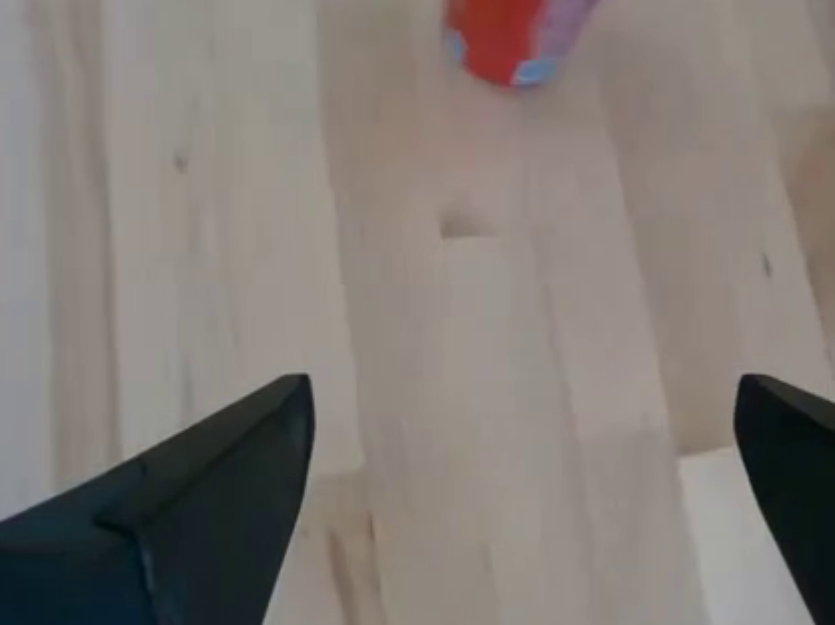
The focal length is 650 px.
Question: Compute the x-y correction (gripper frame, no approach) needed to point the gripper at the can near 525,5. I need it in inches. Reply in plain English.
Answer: Move 0.3 inches right and 2.9 inches up.

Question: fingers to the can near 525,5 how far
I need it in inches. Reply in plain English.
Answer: Something like 8.0 inches.

